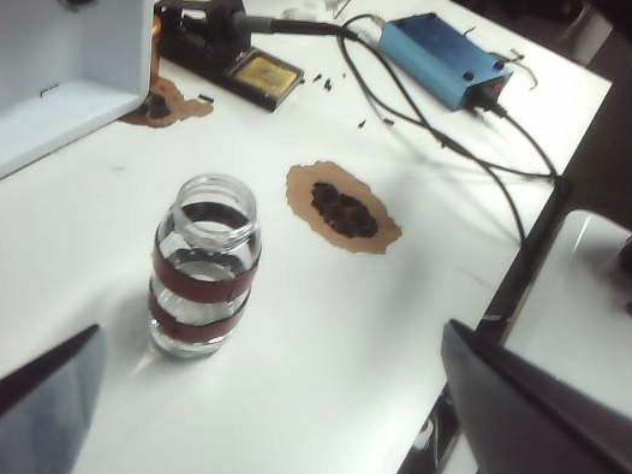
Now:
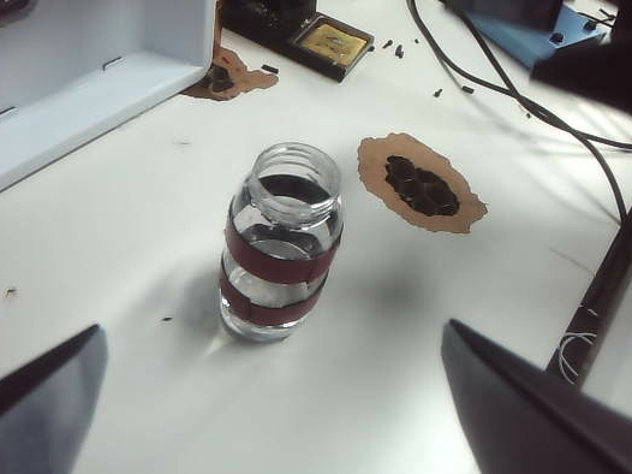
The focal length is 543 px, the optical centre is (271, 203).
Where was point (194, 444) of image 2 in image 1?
[121, 457]
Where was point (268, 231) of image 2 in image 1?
[190, 255]
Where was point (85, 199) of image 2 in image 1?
[20, 223]
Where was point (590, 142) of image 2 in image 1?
[493, 171]
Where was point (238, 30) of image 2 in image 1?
[176, 60]
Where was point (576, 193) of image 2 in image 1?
[481, 216]
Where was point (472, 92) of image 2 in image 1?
[393, 124]
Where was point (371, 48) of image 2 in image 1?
[302, 81]
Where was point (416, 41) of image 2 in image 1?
[343, 75]
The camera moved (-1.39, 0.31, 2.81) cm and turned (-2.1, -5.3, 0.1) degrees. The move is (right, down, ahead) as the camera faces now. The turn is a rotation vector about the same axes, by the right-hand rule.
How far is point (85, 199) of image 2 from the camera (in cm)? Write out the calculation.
Same point in image 1: (20, 223)
Lens distortion: small
Corrected for the turn = (20, 223) rotated by (2.1, 5.3, -0.1) degrees = (79, 203)
Shift in x = 79 - 85 = -6 px, too small to triangulate
Estimated depth ≈ 39.4 cm
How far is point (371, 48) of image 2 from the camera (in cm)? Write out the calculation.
Same point in image 1: (302, 81)
Lens distortion: small
Corrected for the turn = (302, 81) rotated by (2.1, 5.3, -0.1) degrees = (353, 59)
Shift in x = 353 - 371 = -18 px
Pixels from centre = 353 - 271 = 82 px
Depth = (focal length × move right - pixels from centre × move ahead) / shift = (543 × (-1.39) - 82 × 2.81) / (-18) = (-754.77 - 230.42) / (-18) = -985.19 / (-18) = 54.7 cm
